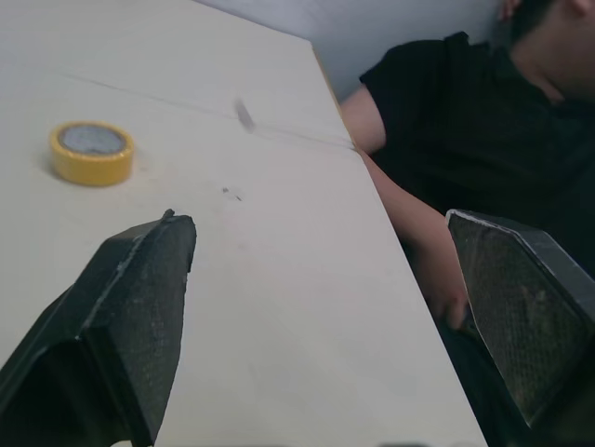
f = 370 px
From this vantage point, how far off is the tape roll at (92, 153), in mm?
226
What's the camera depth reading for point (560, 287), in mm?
60
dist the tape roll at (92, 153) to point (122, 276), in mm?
197
